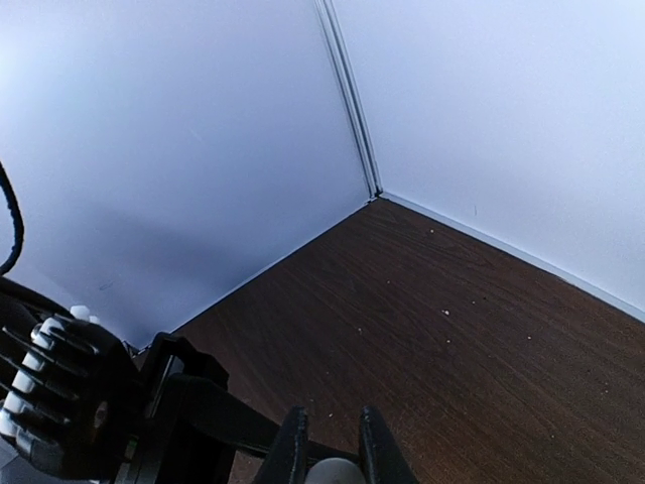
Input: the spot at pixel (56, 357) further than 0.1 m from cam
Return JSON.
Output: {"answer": false}
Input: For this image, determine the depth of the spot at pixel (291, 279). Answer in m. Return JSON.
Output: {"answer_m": 0.682}
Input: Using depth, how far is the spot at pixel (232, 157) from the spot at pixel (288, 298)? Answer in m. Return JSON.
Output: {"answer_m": 0.302}
